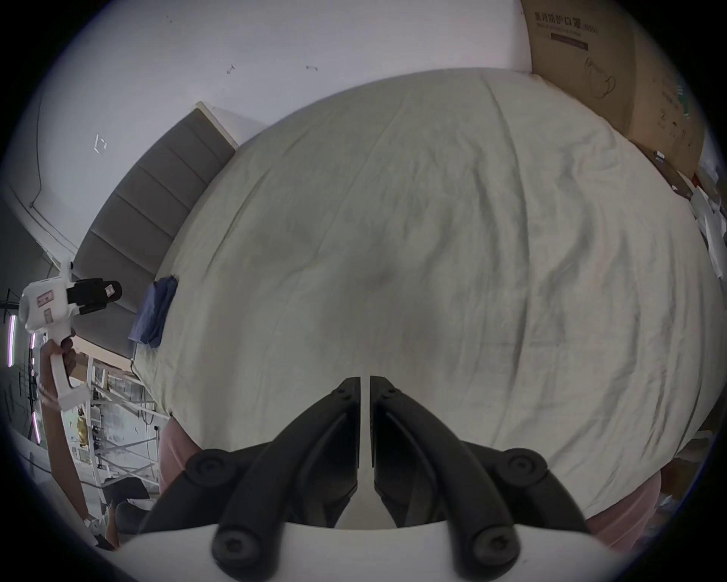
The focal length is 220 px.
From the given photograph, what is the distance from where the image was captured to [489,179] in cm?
20.8

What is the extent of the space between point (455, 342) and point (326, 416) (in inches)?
4.88

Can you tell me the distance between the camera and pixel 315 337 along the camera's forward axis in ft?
0.665

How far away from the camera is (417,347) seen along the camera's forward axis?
0.166 m

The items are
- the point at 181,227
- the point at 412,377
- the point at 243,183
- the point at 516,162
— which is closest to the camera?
the point at 412,377

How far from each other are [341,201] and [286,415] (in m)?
0.267

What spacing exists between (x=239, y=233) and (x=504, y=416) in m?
0.457

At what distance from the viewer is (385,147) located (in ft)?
0.999

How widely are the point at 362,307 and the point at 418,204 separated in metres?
0.133

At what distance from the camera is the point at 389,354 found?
172 mm

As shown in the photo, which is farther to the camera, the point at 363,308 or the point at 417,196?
the point at 417,196

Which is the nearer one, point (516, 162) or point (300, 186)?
point (516, 162)

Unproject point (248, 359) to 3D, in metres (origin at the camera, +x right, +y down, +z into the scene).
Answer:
(-0.135, 0.079, 0.222)

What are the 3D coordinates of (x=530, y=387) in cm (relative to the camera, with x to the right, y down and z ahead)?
(12.7, 7.3, 12.0)

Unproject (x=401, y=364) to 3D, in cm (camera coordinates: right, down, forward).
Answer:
(3.1, 5.9, 16.5)

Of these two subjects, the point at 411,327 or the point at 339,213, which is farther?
the point at 339,213

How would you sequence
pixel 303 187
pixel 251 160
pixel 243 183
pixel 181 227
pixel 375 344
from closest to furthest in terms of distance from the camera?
pixel 375 344 → pixel 303 187 → pixel 243 183 → pixel 251 160 → pixel 181 227

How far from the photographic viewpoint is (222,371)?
0.751 ft

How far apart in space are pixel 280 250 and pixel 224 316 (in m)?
0.128

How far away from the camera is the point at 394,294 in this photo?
19.4 centimetres

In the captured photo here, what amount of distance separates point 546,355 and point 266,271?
32.3 centimetres

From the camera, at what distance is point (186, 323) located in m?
0.312

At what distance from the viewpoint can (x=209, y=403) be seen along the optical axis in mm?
217
